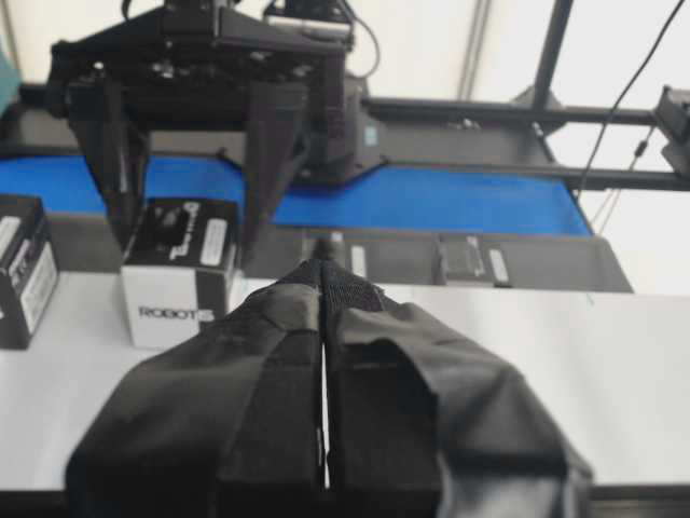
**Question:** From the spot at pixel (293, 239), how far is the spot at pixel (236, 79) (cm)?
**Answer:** 25 centimetres

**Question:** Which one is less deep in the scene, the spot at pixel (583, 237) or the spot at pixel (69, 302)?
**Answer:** the spot at pixel (69, 302)

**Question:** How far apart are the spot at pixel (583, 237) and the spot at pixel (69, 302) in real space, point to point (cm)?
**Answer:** 40 centimetres

